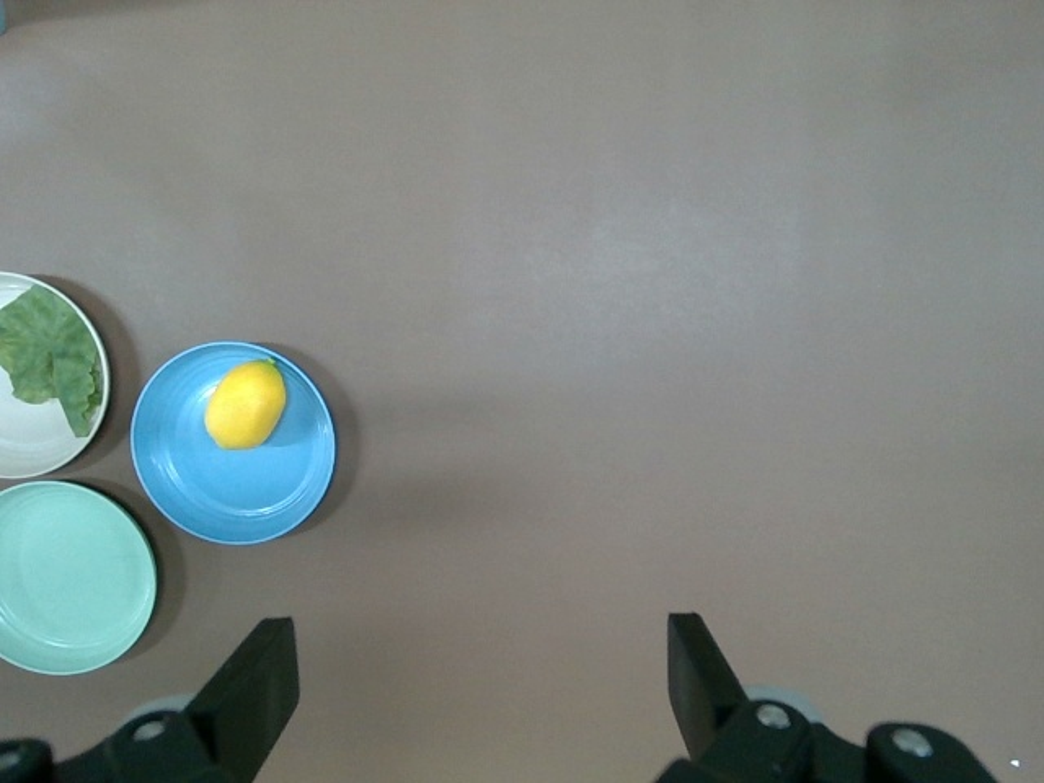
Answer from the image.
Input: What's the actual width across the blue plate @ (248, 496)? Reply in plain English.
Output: The real-world width of the blue plate @ (248, 496) is close to 19.7 centimetres.
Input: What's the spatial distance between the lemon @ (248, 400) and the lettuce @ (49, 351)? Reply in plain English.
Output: The direct distance between the lemon @ (248, 400) and the lettuce @ (49, 351) works out to 22.6 centimetres.
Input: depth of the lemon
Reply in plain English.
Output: The lemon sits 56.4 centimetres from the camera.
